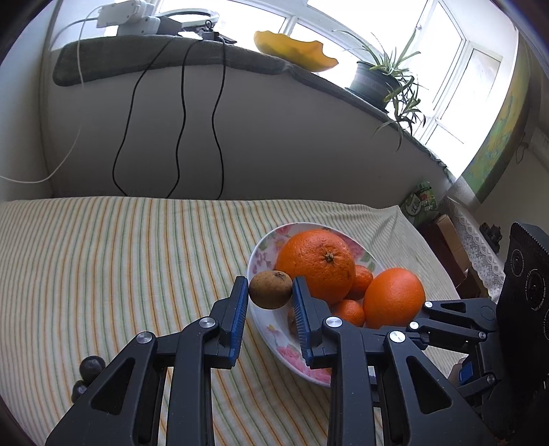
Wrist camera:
the point at (x=228, y=392) or the point at (x=335, y=102) in front:
point at (x=228, y=392)
farther from lens, the point at (x=267, y=332) or the point at (x=148, y=111):
point at (x=148, y=111)
camera depth of the point at (x=343, y=77) (inches):
24
distance from camera to the point at (x=413, y=140) (inches):
21
dist the point at (x=343, y=77) to the point at (x=148, y=111) (inches):
27
